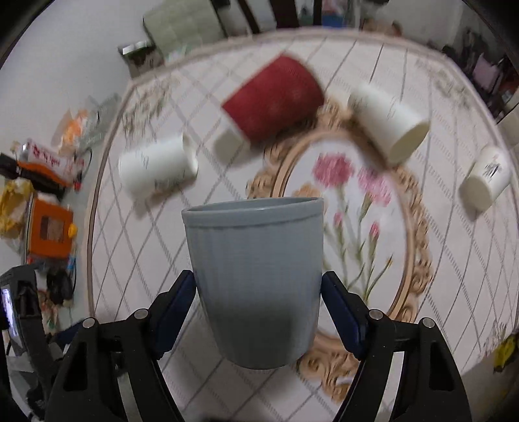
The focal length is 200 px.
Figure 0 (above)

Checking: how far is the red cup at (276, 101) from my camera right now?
0.186 meters
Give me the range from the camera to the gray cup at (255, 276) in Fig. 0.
0.083 meters
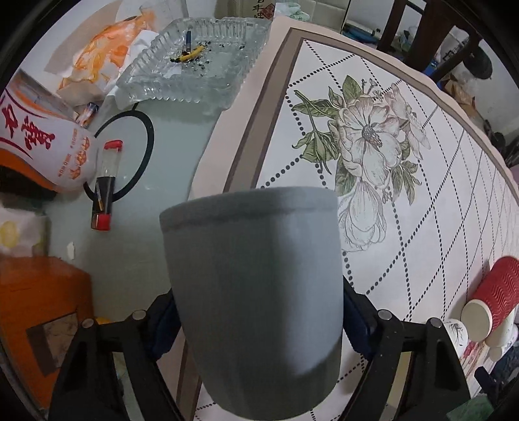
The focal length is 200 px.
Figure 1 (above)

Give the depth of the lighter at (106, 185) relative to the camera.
0.135 meters
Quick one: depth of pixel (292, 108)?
0.147 meters
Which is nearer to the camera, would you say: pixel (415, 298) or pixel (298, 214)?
pixel (298, 214)
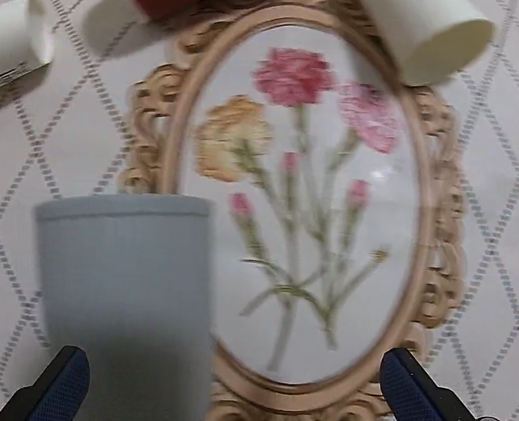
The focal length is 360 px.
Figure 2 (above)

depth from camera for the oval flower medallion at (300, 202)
0.203 meters
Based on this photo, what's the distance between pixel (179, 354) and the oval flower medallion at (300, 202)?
0.110 meters
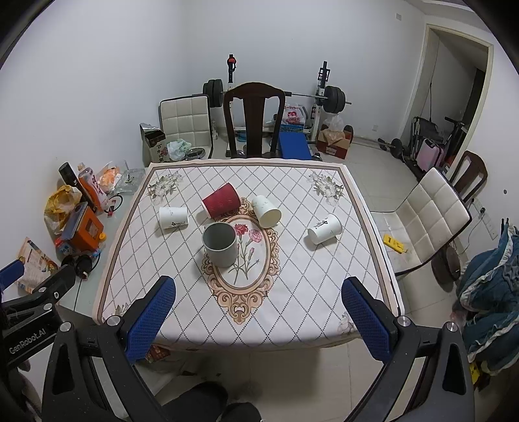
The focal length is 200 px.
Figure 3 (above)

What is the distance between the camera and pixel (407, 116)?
2.074 meters
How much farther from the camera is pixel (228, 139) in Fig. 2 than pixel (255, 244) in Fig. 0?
0.126 meters
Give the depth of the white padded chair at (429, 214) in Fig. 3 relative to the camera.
0.813 meters
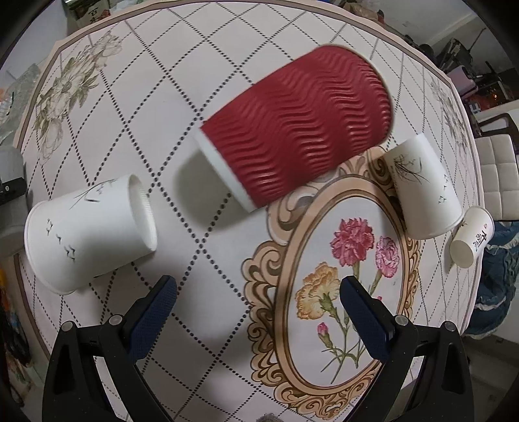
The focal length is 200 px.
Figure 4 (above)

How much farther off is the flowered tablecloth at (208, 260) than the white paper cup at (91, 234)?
0.066 meters
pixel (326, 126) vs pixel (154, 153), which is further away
pixel (154, 153)
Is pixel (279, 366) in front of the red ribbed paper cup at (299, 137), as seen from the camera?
no
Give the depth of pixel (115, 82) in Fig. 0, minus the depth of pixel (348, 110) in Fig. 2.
0.342 meters
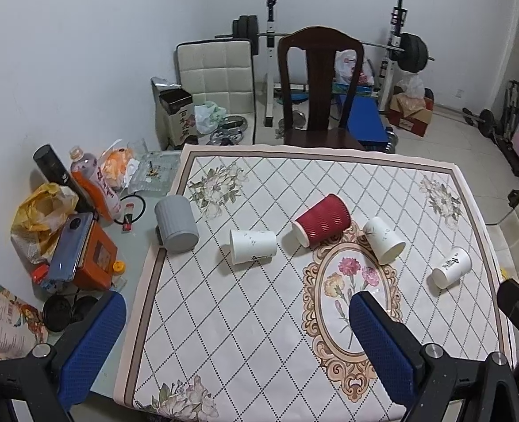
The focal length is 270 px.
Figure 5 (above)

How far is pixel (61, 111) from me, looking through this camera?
0.524 meters
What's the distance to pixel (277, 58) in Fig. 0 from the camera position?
0.169 meters
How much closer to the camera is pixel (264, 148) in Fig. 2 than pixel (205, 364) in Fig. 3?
0.654 meters
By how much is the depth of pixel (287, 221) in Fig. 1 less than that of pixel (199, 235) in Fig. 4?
0.084 meters
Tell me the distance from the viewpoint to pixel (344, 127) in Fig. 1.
0.146 meters
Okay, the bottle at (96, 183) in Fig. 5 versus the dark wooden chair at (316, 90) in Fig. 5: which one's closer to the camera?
the bottle
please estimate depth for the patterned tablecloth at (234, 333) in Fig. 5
0.473 meters
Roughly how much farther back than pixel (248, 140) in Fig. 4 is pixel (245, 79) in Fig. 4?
0.062 meters
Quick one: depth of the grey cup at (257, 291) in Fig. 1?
0.060 meters
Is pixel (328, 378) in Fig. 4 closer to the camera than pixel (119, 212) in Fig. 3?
yes
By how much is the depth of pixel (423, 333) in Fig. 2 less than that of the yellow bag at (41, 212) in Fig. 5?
0.245 meters
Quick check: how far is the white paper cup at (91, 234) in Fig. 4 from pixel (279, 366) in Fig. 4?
0.192 meters
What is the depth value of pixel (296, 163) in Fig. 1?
0.142 meters
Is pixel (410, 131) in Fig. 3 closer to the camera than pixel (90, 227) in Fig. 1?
no
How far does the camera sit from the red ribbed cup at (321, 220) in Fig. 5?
0.547 meters
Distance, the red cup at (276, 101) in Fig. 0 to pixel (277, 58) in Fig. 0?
0.057 meters
